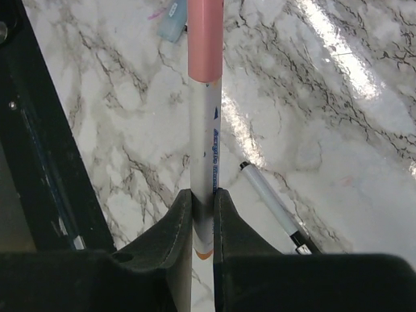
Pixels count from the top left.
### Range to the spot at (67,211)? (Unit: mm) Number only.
380

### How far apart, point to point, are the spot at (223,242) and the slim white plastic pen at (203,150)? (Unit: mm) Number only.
48

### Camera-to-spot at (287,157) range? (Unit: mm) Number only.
260

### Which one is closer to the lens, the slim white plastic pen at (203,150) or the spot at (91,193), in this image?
slim white plastic pen at (203,150)

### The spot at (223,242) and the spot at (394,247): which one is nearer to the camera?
spot at (223,242)

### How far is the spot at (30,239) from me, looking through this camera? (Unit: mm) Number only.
409

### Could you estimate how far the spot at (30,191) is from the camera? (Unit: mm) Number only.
410

